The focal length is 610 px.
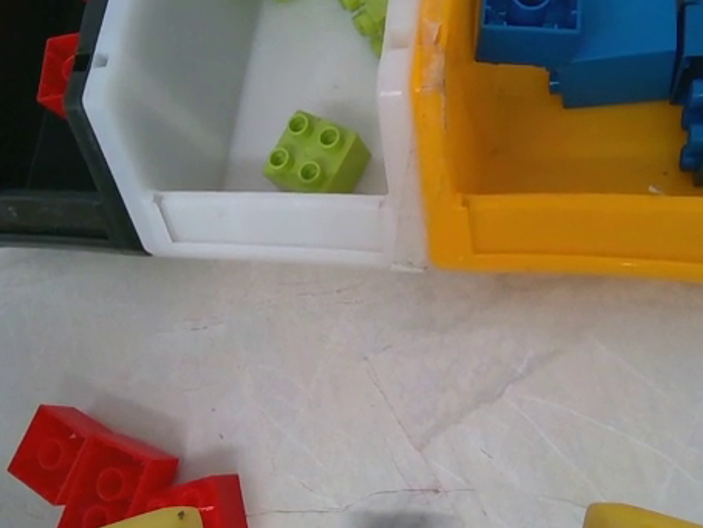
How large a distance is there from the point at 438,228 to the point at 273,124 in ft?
0.398

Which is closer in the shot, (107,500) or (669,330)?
(669,330)

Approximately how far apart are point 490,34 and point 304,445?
16.5 cm

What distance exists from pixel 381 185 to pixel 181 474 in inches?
5.87

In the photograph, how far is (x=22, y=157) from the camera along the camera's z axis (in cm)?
33.0

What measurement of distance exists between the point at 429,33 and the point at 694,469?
6.45 inches

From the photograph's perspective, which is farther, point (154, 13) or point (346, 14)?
point (346, 14)

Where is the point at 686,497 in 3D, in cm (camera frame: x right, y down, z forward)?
(11.1, 7.8, 19.0)

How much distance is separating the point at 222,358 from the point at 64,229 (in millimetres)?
89

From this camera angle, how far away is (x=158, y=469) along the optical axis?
0.242 m

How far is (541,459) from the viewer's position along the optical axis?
21.0cm

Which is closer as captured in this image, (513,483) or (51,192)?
(513,483)

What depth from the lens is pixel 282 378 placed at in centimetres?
25.3

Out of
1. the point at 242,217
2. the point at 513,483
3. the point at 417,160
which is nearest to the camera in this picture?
the point at 417,160

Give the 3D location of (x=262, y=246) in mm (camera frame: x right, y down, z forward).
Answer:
(-33, -6, 234)

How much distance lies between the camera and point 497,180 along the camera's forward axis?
240 millimetres

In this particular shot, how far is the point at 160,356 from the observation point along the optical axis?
0.909 ft

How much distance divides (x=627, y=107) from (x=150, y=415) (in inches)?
9.30

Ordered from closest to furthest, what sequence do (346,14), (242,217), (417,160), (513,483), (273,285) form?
(417,160) → (513,483) → (242,217) → (273,285) → (346,14)

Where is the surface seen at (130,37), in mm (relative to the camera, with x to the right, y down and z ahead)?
(-80, -82, 230)

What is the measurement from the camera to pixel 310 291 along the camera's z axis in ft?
0.855

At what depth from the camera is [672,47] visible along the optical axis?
19.8 centimetres

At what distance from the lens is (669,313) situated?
20.9 cm
